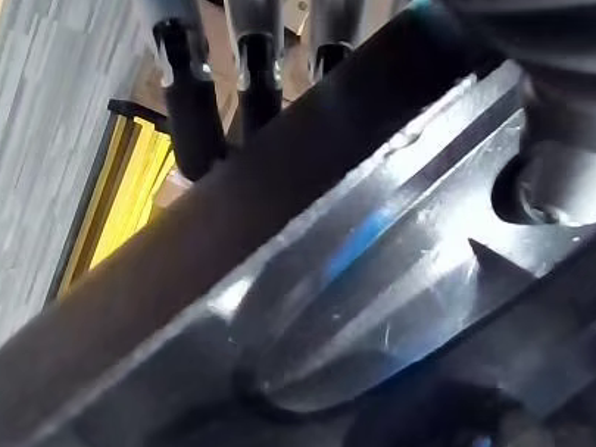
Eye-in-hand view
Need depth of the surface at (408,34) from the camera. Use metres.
The surface at (408,34) sits about 0.105 m away.
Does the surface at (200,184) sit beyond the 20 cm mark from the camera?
nope
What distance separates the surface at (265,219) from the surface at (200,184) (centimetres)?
approx 2.3 cm
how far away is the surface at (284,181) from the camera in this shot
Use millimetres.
Around 99 mm.
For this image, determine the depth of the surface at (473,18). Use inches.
Looks like 2.7 in.
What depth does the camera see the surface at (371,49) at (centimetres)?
Somewhere near 10.7 cm.
